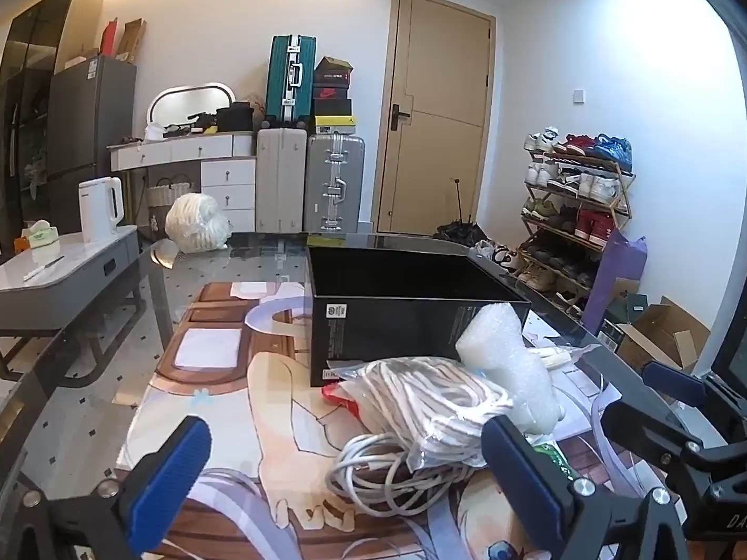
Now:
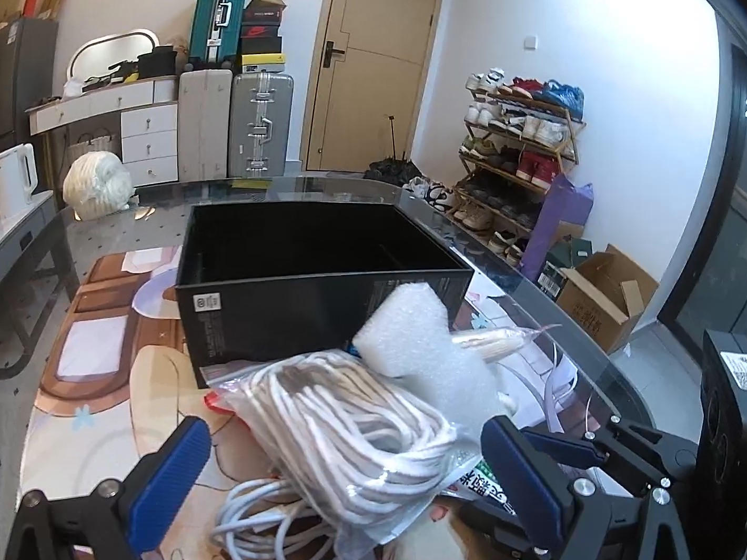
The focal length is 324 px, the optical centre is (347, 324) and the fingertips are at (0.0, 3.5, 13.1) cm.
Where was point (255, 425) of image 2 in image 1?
[364, 397]
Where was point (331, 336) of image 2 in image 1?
[421, 349]
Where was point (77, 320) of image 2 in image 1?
[191, 327]
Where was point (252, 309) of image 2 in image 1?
[366, 322]
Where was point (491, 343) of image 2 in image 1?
[545, 358]
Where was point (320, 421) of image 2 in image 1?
[413, 387]
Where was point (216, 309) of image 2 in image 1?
[342, 317]
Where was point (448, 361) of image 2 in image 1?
[523, 360]
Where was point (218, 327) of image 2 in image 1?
[340, 333]
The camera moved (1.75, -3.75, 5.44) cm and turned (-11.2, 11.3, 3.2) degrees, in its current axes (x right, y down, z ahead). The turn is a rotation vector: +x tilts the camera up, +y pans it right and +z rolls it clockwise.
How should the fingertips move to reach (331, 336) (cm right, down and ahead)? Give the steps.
Same point in image 1: (421, 349)
Lens distortion: small
Corrected for the turn = (421, 349) rotated by (11.2, -11.3, -3.2) degrees = (355, 283)
Parallax in y = 283 − 336 = -53 px
Pixels from centre = 283 − 324 = -41 px
Depth = (focal length × move down − pixels from centre × move ahead) ÷ parallax = (324 × (-3.75) − (-41) × 5.44) ÷ (-53) = (-1215 − (-223.04)) ÷ (-53) = -991.96 ÷ (-53) = 18.7 cm
Right of the camera = (x − centre x) × depth ÷ focal length = (331 − 347) × 18.7 ÷ 324 = -0.9 cm
Down from the camera = (y − centre y) × depth ÷ focal length = (336 − 324) × 18.7 ÷ 324 = 0.7 cm
From the fingertips = (right, down, depth) − fingertips = (-0.9, 0.7, 18.7) − (0.0, 3.5, 13.1) = (-0.9, -2.8, 5.6) cm
If I closed now, would that point be between the fingertips? no
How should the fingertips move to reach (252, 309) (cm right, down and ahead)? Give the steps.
Same point in image 1: (366, 322)
Lens distortion: small
Corrected for the turn = (366, 322) rotated by (11.2, -11.3, -3.2) degrees = (299, 258)
Parallax in y = 258 − 309 = -51 px
Pixels from centre = 258 − 324 = -66 px
Depth = (focal length × move down − pixels from centre × move ahead) ÷ parallax = (324 × (-3.75) − (-66) × 5.44) ÷ (-51) = (-1215 − (-359.04)) ÷ (-51) = -855.96 ÷ (-51) = 16.8 cm
Right of the camera = (x − centre x) × depth ÷ focal length = (252 − 347) × 16.8 ÷ 324 = -4.9 cm
Down from the camera = (y − centre y) × depth ÷ focal length = (309 − 324) × 16.8 ÷ 324 = -0.8 cm
From the fingertips = (right, down, depth) − fingertips = (-4.9, -0.8, 16.8) − (0.0, 3.5, 13.1) = (-4.9, -4.3, 3.7) cm
If I closed now, would that point be between the fingertips? no
